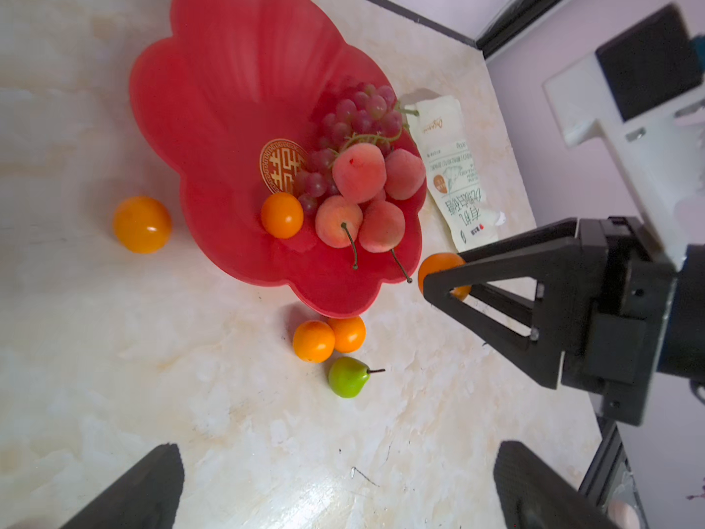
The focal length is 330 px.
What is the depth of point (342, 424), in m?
0.280
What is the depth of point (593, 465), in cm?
54.9
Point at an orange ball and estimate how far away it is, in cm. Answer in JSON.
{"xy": [312, 343], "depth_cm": 24.8}
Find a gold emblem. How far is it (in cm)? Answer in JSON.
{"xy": [283, 157], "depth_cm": 29.7}
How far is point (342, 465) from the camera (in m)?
0.272
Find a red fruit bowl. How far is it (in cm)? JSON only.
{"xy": [237, 85], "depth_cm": 27.4}
